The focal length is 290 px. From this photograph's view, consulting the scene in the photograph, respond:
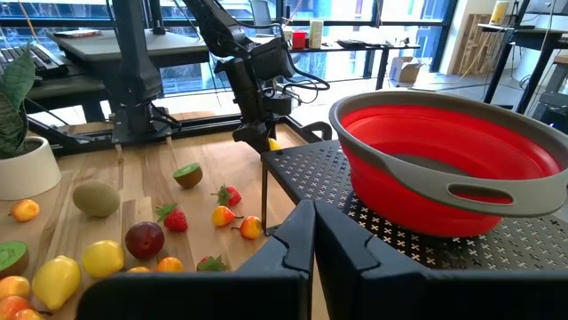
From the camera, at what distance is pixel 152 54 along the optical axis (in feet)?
3.15

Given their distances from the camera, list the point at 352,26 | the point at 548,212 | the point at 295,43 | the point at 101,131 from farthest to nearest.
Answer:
the point at 352,26 → the point at 295,43 → the point at 101,131 → the point at 548,212

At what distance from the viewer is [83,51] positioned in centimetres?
86.6

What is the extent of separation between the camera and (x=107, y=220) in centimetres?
44.5

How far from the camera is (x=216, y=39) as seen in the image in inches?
20.45

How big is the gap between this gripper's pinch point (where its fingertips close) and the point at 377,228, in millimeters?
165

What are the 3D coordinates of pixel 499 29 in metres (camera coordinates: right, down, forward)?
(2.010, -1.256, 2.748)

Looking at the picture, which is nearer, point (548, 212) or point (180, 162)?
point (548, 212)

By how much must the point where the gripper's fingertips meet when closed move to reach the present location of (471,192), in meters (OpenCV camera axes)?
(0.097, 0.001, 0.061)

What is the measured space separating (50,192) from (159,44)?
721 millimetres

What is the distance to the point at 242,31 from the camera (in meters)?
0.54

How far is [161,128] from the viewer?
2.274 feet

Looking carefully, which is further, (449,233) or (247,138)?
(247,138)

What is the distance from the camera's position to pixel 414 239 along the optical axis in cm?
24.2

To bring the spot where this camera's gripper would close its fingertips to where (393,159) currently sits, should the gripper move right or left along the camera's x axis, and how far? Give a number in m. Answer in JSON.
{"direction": "right", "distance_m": 0.058}

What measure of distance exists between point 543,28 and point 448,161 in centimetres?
334.4

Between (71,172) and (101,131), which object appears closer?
(71,172)

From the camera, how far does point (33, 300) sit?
32.3 centimetres

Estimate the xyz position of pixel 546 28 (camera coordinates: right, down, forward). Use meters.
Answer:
(2.280, -1.171, 2.552)

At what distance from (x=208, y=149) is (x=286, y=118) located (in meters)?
0.25

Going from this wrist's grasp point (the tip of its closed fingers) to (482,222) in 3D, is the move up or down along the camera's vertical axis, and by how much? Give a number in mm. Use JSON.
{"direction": "down", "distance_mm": 30}

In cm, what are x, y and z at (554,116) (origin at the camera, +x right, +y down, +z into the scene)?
(202.1, -34.0, 218.9)

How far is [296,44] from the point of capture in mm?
2394

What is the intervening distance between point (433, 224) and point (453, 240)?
0.04 metres

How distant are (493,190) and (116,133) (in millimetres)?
725

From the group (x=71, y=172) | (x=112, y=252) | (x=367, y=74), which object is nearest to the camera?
(x=112, y=252)

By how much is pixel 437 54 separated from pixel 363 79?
1.57 metres
